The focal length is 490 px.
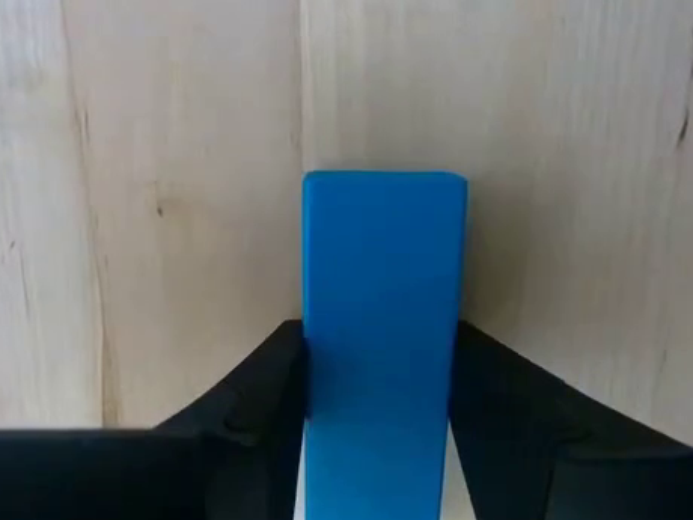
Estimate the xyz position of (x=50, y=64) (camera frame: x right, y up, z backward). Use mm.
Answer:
(-55, 36, -86)

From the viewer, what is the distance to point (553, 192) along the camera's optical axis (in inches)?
3.64

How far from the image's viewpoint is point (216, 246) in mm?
96

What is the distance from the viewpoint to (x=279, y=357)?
8.4cm

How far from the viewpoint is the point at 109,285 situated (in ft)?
0.322

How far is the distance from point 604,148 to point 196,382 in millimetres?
93

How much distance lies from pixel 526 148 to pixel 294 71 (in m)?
0.044

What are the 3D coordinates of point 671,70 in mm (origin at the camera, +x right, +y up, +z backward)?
(55, 33, -87)

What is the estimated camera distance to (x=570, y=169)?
0.091 meters

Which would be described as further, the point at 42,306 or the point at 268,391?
the point at 42,306

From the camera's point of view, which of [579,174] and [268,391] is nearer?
[268,391]

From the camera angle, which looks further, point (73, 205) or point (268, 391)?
point (73, 205)

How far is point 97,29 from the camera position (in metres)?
0.085

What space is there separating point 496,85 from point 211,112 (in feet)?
0.168

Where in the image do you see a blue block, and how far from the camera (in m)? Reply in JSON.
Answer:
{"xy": [383, 312], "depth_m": 0.085}

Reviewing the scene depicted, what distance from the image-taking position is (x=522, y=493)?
70mm

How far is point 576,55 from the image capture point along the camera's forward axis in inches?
3.38

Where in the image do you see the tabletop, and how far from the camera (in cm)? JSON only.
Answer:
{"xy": [133, 214], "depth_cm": 9.4}

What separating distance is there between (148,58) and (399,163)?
50mm
